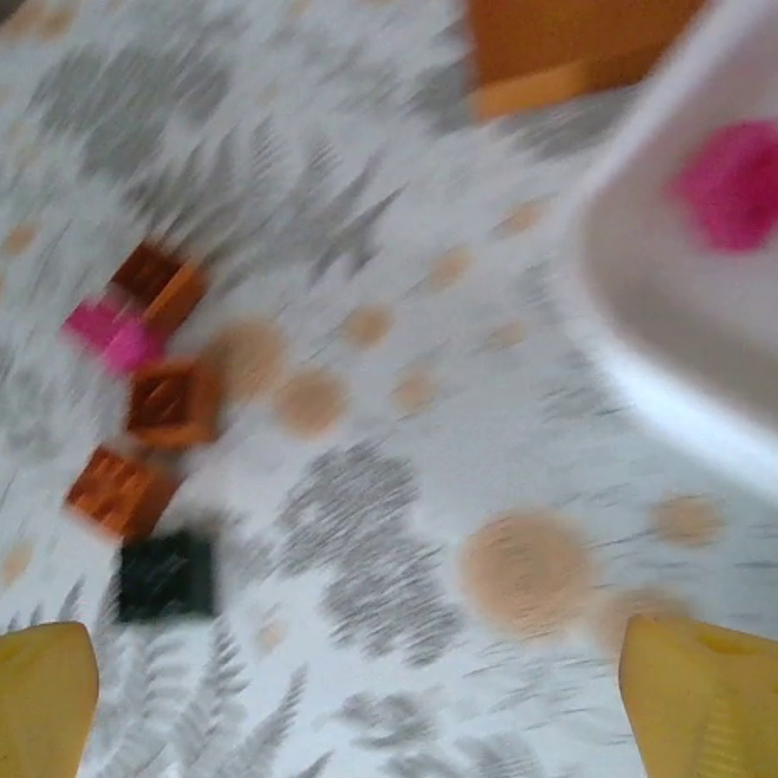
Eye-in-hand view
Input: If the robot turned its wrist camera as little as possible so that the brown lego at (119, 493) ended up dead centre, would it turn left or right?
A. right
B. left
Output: B
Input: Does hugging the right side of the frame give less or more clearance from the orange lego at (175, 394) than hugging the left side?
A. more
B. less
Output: A
